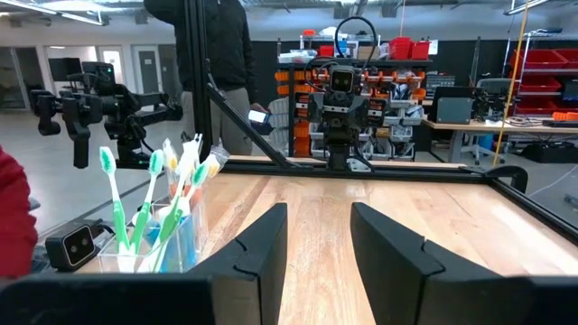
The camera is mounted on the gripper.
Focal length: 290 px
Which has the lower depth value, the spot at (377,144) or the spot at (486,68)? the spot at (377,144)
Say how much deeper the spot at (153,81) sits than the spot at (539,198). Roughly is fine. 2.4 metres
For this image, determine the depth of the spot at (182,221). Roughly is fine. 0.3 metres
What is the distance between the camera and the spot at (453,147)? Roughly is fine. 2.4 metres
